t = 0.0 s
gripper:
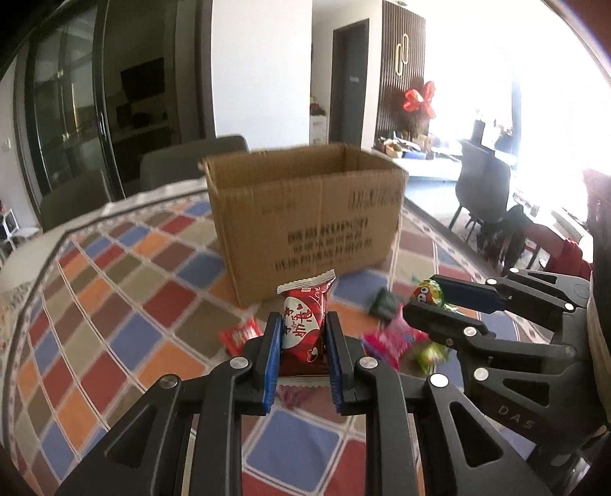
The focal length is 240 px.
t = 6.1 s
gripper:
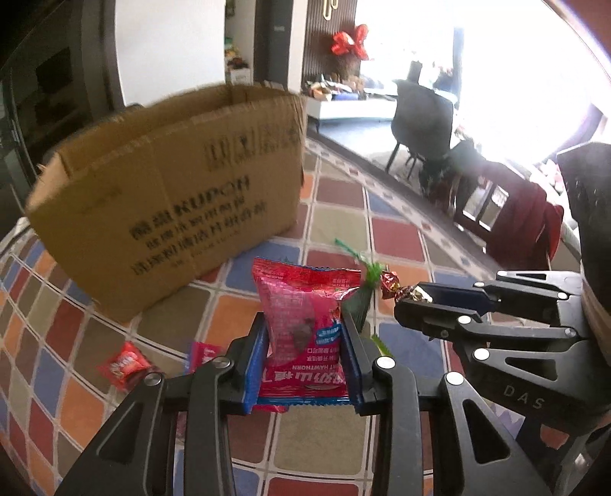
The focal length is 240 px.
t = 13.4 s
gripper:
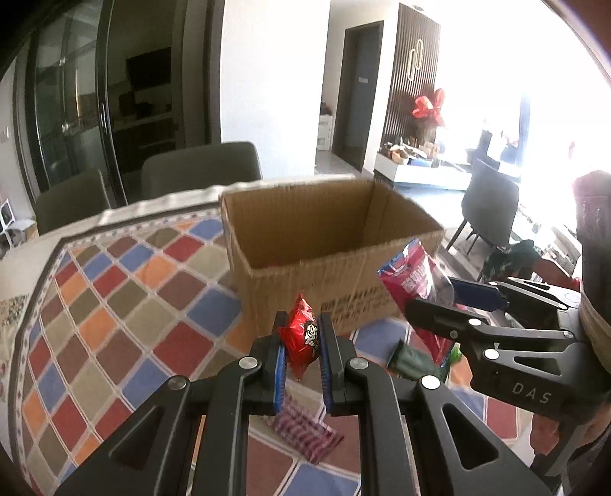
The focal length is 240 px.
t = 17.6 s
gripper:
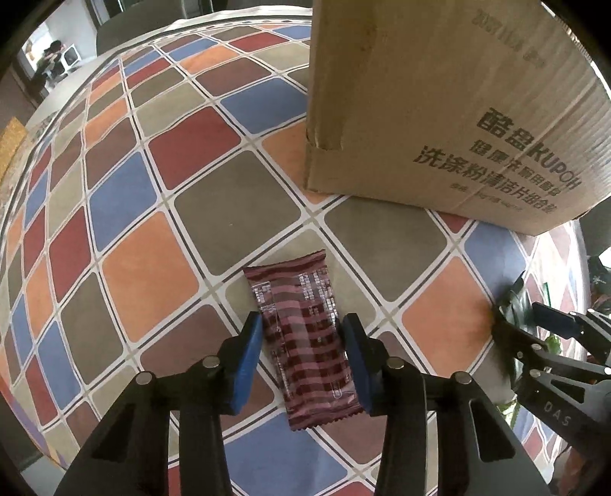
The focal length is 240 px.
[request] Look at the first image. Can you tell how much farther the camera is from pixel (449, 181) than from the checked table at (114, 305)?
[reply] About 233.9cm
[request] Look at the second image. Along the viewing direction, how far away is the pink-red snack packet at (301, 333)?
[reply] About 10.2cm
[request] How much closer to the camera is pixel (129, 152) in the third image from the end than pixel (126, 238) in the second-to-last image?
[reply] 31.7cm
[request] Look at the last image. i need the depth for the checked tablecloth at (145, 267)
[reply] About 12.8cm
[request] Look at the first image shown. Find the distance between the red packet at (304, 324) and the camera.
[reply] About 10.7cm
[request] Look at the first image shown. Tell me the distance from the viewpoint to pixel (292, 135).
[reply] About 134.3cm
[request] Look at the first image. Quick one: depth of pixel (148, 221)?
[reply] About 44.3cm
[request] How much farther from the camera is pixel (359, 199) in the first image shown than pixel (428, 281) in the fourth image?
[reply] 11.0cm
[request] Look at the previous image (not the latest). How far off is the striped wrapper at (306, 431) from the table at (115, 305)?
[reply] About 33.8cm
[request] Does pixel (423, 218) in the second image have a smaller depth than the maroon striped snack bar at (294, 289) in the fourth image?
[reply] Nope
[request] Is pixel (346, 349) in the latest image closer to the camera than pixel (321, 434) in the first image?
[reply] Yep
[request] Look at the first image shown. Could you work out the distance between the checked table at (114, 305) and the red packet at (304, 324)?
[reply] About 32.5cm
